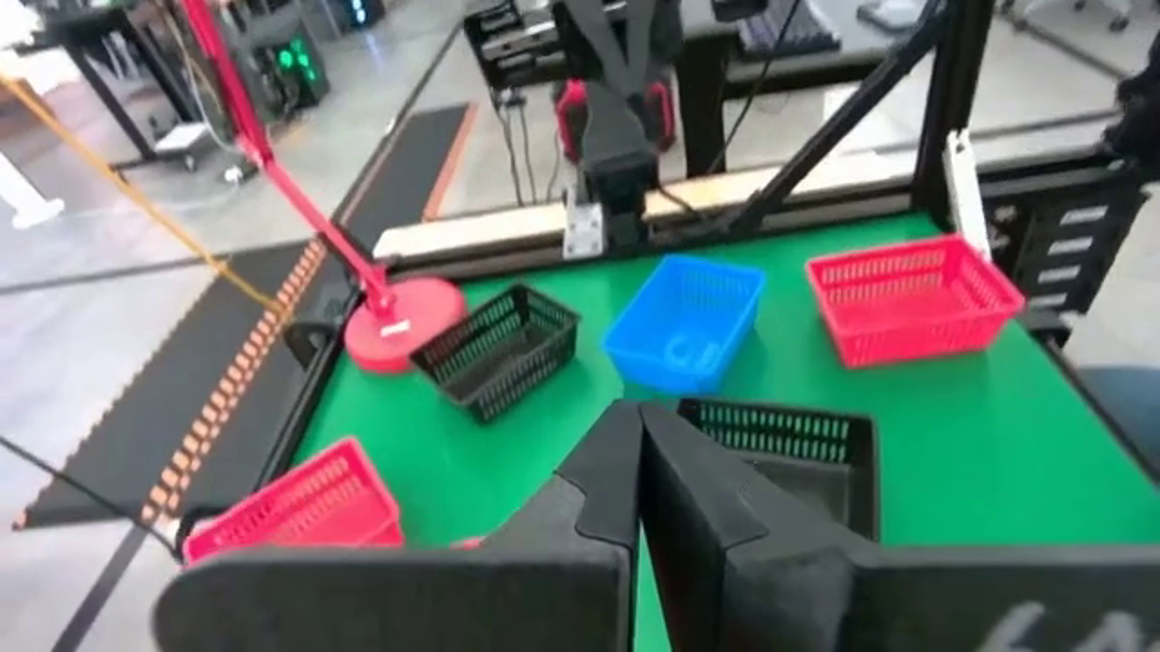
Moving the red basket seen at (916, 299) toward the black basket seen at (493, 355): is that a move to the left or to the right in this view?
left
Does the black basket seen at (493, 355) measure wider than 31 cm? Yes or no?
no
